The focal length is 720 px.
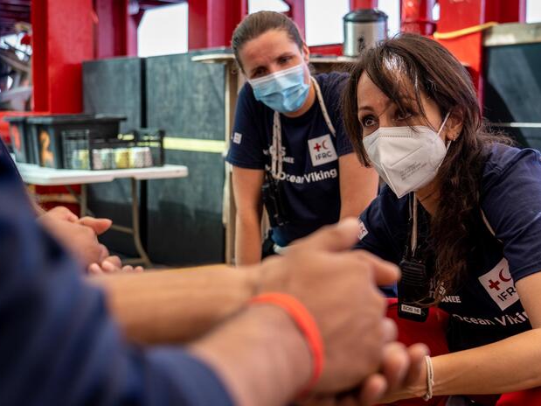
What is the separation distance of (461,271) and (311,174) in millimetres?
1092

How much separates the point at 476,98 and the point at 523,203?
1.28ft

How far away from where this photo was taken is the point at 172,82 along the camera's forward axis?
6.39 meters

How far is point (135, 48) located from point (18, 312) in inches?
460

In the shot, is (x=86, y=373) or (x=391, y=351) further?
(x=391, y=351)

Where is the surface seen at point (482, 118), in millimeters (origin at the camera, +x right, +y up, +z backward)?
(543, 217, -1821)

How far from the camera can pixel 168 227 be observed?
21.6 feet

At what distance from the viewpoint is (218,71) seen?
19.1 ft

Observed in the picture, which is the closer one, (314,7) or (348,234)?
(348,234)

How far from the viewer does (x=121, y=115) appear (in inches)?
281

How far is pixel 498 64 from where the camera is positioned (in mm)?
4524

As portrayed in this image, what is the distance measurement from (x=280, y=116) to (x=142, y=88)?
4.30 metres

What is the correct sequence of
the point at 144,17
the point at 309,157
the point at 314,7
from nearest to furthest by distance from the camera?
the point at 309,157 → the point at 314,7 → the point at 144,17

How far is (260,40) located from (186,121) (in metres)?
3.66

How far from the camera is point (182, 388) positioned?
588 millimetres

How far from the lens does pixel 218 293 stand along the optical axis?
786mm

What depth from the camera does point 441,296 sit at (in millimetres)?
1801

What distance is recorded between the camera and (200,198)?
6181 millimetres

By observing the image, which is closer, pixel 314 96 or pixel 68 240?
pixel 68 240

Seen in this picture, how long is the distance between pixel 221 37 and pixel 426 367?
20.9 feet

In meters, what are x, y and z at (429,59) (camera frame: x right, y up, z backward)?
(0.38, 0.34, -1.68)

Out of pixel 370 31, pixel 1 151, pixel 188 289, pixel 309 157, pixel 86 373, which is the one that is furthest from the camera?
pixel 370 31

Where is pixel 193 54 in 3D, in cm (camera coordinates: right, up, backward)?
(-63, 122, -596)
